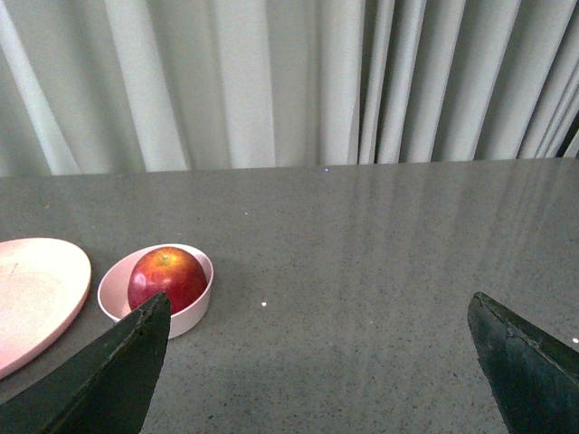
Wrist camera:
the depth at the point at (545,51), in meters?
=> 0.60 meters
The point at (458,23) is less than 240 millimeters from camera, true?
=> Nope
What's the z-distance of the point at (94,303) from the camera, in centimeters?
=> 41 centimeters
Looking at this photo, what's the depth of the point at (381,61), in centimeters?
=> 59 centimeters
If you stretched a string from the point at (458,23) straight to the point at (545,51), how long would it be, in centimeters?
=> 17 centimeters
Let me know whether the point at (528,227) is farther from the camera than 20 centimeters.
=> Yep
